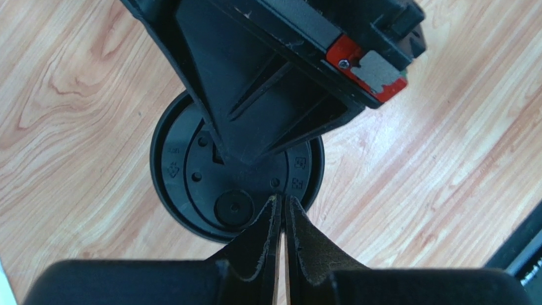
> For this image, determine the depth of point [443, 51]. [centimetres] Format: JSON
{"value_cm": 25.3}
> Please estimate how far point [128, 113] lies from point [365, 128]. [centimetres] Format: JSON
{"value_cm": 18.6}
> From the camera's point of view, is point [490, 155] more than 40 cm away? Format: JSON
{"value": false}
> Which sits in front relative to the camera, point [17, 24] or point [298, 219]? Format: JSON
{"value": "point [298, 219]"}
